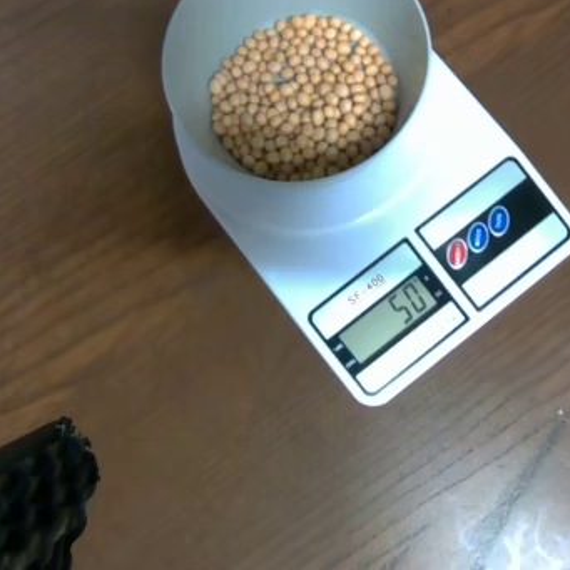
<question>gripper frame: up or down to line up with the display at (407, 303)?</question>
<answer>You'd move down.</answer>
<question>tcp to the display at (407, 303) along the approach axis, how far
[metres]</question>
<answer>Approx. 0.179 metres.</answer>
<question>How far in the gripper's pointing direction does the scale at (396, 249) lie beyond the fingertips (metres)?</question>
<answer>The scale at (396, 249): 0.192 metres.</answer>
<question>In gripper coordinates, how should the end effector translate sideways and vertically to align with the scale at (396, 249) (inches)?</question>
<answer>Move the gripper 1.0 inches to the right and 1.8 inches down.</answer>
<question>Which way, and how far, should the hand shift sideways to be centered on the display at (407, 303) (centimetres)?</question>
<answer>Something like 3.0 centimetres to the right.</answer>
